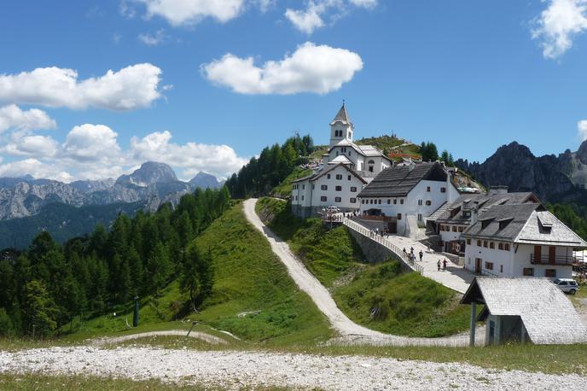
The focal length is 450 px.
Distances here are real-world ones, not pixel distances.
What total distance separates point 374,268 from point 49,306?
5211 cm

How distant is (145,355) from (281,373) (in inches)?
363

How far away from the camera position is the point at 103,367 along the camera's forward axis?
70.0ft

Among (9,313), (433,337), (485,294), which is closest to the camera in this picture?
(485,294)

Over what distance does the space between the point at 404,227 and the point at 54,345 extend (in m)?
54.6

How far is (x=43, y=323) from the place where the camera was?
2677 inches

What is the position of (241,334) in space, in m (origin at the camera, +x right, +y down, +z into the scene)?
(-5.24, 14.08, 45.72)

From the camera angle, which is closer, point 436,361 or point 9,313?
point 436,361

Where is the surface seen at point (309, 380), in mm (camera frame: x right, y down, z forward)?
(635, 7436, 18125)

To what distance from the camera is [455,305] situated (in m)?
37.4

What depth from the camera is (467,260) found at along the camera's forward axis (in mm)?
52750

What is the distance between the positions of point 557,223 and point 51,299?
7254cm

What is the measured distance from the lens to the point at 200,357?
23.8 metres

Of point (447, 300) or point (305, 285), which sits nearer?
point (447, 300)

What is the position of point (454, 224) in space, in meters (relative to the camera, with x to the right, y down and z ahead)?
(22.60, 4.02, 63.28)

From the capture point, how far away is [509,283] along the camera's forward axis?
25156 mm

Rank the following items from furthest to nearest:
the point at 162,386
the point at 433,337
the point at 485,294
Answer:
the point at 433,337 > the point at 485,294 > the point at 162,386

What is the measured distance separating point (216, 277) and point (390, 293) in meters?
37.8

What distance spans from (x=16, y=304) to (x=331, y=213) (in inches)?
2169

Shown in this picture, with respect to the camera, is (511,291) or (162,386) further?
(511,291)

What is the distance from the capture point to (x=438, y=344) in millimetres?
29125

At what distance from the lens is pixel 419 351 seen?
23.8 m
